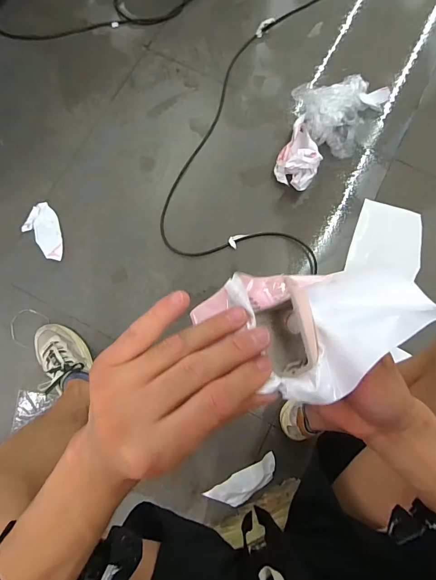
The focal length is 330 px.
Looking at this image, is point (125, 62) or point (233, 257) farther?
point (125, 62)

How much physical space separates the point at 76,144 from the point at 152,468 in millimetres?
965

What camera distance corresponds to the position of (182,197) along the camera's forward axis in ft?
2.945

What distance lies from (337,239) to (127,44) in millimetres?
844

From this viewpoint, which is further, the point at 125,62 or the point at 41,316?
the point at 125,62

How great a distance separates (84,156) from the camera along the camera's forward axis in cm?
91.8

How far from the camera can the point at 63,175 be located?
0.905 meters

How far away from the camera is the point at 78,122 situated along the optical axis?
0.932 meters

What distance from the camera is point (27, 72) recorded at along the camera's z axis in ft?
3.103

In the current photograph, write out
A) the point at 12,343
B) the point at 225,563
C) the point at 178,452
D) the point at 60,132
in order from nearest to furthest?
the point at 178,452 → the point at 225,563 → the point at 12,343 → the point at 60,132

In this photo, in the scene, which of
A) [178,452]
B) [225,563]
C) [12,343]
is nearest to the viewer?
[178,452]

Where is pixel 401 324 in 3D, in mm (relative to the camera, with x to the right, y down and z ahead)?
(104, 20, 189)

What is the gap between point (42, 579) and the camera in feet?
0.751

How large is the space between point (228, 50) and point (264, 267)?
661 mm

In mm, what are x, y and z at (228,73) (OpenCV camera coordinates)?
(31, -636, 980)

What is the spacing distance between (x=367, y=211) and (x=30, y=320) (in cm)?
92.3

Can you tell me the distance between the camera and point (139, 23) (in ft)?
3.349

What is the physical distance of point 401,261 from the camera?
0.868 meters

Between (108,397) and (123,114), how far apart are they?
0.969 m

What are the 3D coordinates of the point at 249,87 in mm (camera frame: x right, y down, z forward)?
(91, -585, 965)

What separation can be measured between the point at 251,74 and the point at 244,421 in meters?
0.966

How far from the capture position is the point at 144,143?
94.3cm

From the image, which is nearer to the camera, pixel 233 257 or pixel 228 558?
pixel 228 558
